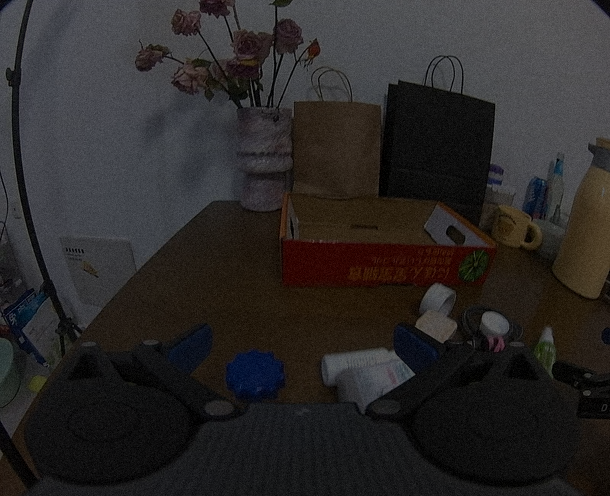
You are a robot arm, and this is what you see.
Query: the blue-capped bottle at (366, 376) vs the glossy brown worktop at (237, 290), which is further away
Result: the glossy brown worktop
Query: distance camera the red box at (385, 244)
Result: 344 mm
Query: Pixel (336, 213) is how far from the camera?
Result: 558 mm
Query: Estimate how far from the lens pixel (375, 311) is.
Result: 331 mm
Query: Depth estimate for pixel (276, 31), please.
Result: 394 mm
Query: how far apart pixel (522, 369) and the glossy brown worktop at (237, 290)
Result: 333 mm
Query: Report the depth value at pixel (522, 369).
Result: 71 mm
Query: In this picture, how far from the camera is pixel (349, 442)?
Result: 48 mm
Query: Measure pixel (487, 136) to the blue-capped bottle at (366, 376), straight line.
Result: 603 mm
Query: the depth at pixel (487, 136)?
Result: 509 mm
